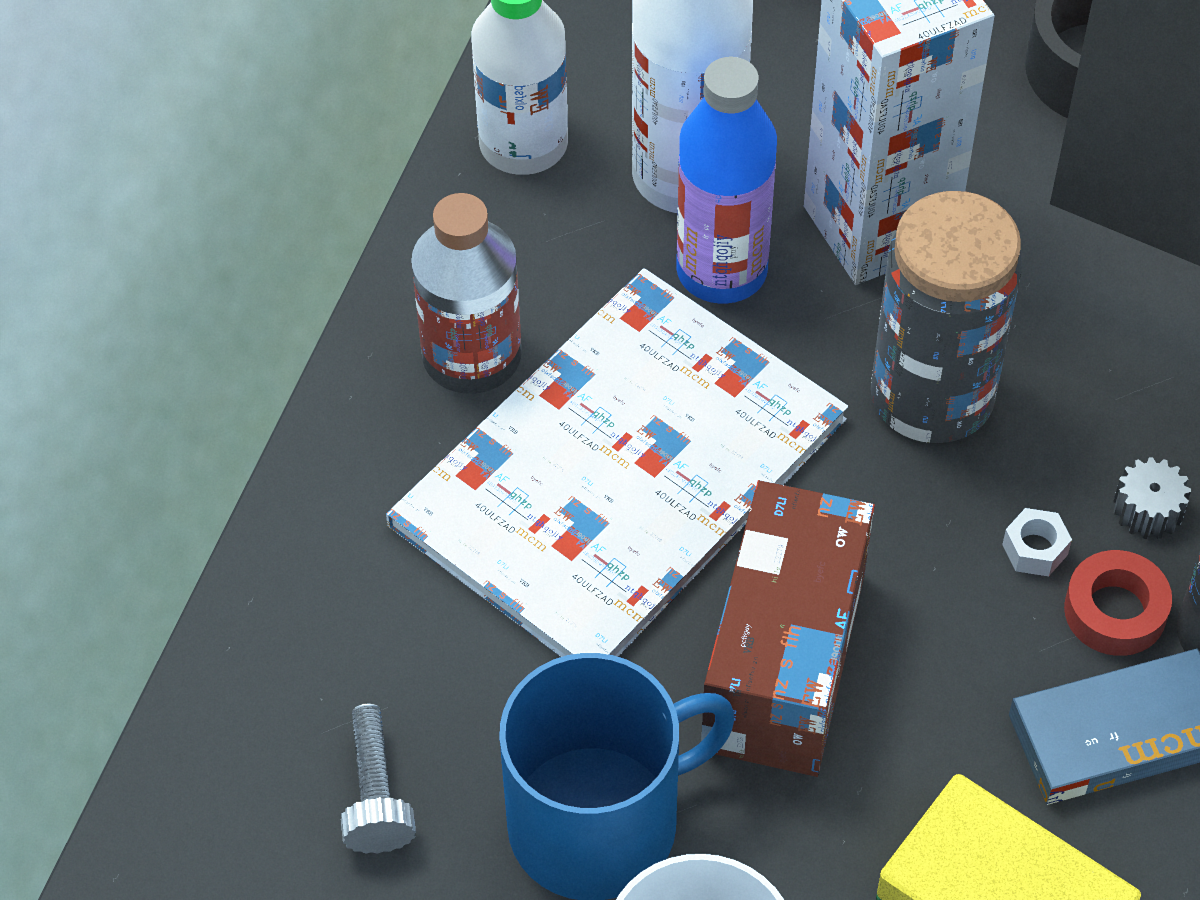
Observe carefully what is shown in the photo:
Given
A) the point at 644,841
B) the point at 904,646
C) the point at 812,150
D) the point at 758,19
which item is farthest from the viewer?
the point at 758,19

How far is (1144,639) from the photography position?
1486 millimetres

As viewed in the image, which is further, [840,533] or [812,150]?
[812,150]

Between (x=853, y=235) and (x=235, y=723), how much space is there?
0.462 m

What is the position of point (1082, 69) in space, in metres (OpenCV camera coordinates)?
(0.261, -0.206, 1.470)

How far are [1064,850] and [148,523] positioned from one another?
2.617 ft

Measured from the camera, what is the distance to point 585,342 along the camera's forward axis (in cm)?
159.7

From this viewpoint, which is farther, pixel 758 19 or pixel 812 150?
pixel 758 19

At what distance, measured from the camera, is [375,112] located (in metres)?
2.181

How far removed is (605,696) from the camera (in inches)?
55.60

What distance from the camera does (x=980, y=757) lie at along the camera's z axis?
1.463 metres

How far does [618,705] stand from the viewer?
141.7 centimetres

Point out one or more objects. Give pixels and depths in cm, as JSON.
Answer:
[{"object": "bottle", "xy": [467, 298], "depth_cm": 151.8}, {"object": "gear", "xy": [1151, 498], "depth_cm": 152.4}]

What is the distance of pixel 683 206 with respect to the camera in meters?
1.576

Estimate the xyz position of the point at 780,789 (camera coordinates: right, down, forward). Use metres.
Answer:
(0.097, 0.182, 1.454)

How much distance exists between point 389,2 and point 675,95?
0.616 metres

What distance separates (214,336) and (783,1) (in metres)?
0.493

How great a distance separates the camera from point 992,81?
5.652 ft
